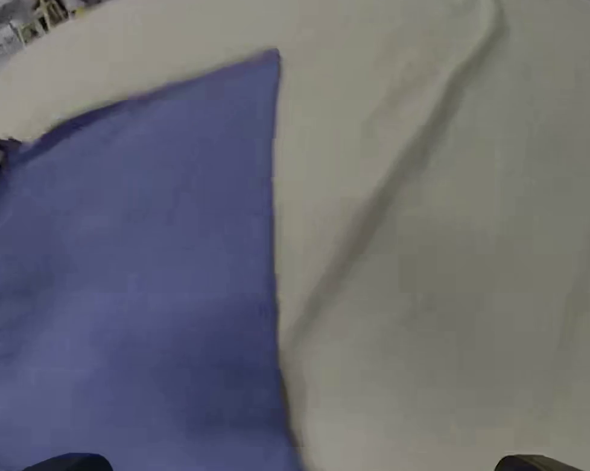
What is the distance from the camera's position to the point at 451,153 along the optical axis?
21.2 centimetres

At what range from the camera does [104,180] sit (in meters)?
0.26

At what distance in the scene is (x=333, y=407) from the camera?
13.4cm

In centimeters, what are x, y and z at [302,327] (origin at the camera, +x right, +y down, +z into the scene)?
(0.4, 4.3, 15.8)

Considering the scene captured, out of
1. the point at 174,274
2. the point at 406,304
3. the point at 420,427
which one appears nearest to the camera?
the point at 420,427

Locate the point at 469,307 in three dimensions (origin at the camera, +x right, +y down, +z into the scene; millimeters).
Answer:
(85, 33, 150)

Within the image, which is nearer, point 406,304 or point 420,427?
point 420,427

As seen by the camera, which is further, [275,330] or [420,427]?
[275,330]

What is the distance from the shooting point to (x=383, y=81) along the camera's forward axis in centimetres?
27.0

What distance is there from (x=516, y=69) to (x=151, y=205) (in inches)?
13.82

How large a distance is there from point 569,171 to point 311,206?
185 millimetres

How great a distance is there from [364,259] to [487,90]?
20.4 centimetres

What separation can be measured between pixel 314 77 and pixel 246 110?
0.228 ft

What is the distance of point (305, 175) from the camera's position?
21.6cm

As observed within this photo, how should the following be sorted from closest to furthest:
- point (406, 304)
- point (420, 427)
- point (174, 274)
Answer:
point (420, 427) → point (406, 304) → point (174, 274)

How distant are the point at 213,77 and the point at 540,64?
33.7 centimetres

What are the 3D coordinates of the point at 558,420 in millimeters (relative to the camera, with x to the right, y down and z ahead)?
(122, 79, 110)

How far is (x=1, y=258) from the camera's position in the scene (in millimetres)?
234

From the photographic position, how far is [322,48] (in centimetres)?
32.1

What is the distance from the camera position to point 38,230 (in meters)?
0.24

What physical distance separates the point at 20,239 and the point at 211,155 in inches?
7.52

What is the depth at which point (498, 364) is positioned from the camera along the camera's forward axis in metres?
0.13

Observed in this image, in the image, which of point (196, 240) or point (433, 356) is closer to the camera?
point (433, 356)
